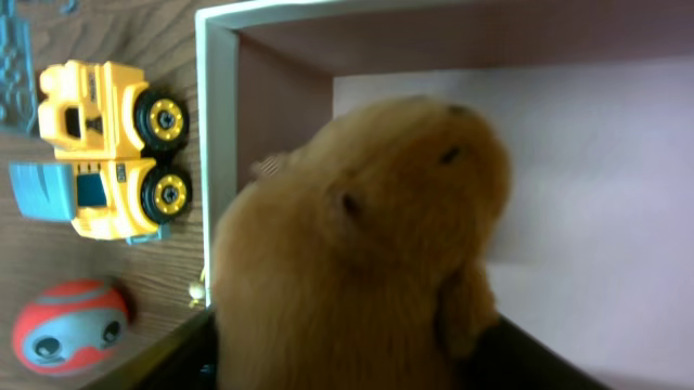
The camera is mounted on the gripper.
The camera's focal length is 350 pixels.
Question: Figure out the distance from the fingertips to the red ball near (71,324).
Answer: About 7.8 in from the red ball near (71,324).

